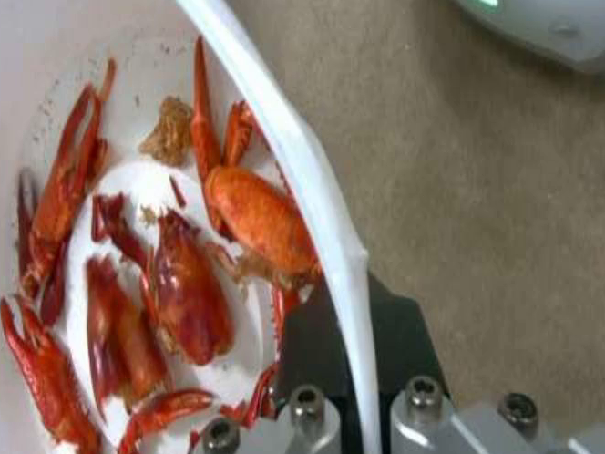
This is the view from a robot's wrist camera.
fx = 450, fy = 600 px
Input: Please tell me the depth of point column 428, row 210 as seen from the camera.
1. 147.2 inches
2. 67.0 inches
3. 30.5 inches
Output: 3.
Input: is point column 501, row 326 closer than 50 inches to the camera
1. Yes
2. No
Output: 1.
Input: Is it the case that point column 445, row 298 lies farther from the camera than point column 584, row 129?
1. No
2. Yes
Output: 2.
Input: How far from the camera would you say point column 415, row 168 is?
1. 31.1 inches
2. 19.3 inches
3. 12.0 inches
Output: 1.
Input: Point column 446, row 298 — depth?
1. 42.7 inches
2. 29.6 inches
Output: 2.
